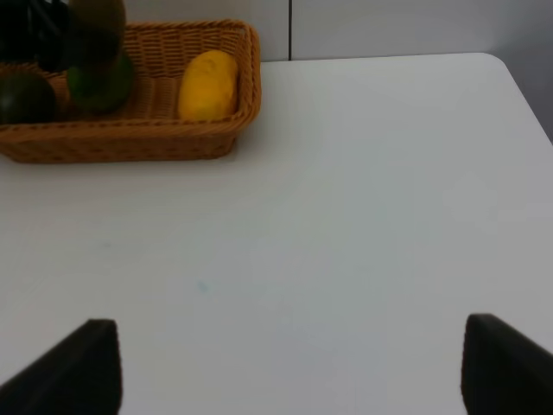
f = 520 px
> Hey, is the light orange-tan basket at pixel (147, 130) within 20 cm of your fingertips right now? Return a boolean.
False
